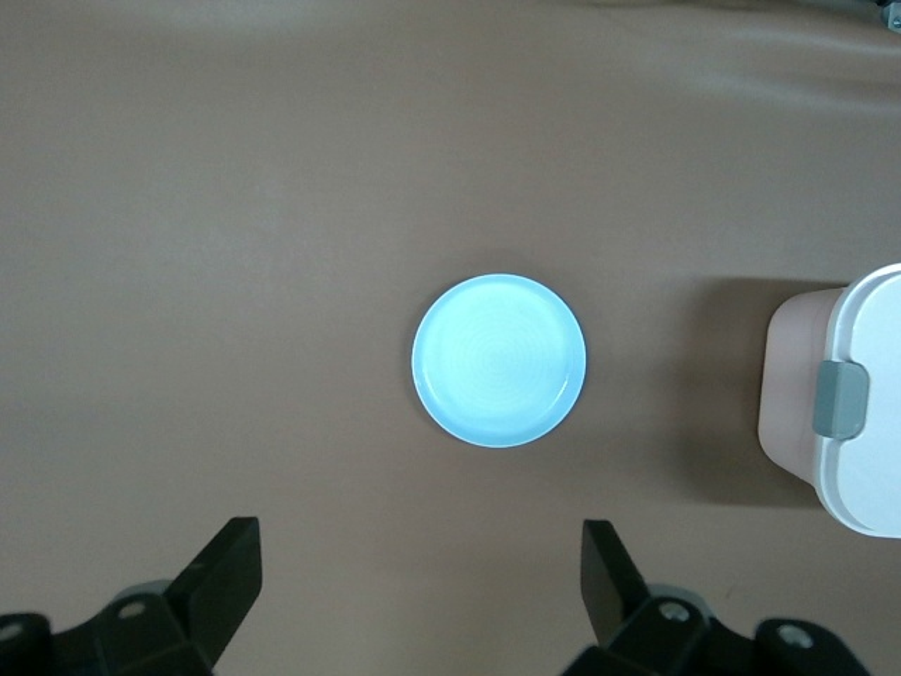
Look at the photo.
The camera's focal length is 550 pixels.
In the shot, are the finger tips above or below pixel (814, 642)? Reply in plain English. In the shot, the finger tips are above pixel (814, 642).
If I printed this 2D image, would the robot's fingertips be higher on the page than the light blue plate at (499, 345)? Nope.
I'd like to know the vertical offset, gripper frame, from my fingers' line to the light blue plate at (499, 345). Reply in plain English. Target offset 2.2 cm up.
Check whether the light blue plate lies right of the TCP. Yep
